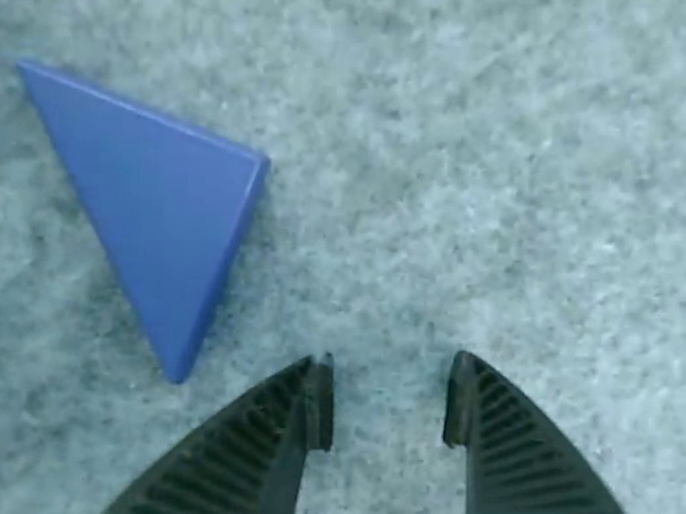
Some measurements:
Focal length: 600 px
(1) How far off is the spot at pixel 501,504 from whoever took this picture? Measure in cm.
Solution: 8.2 centimeters
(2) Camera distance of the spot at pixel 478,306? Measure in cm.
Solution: 11.7 centimeters
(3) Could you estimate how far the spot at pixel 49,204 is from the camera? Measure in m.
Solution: 0.118 meters
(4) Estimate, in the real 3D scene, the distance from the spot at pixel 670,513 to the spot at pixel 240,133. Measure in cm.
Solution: 11.5 centimeters
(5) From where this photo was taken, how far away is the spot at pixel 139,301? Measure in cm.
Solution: 11.0 centimeters
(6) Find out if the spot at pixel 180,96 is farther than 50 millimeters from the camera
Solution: yes
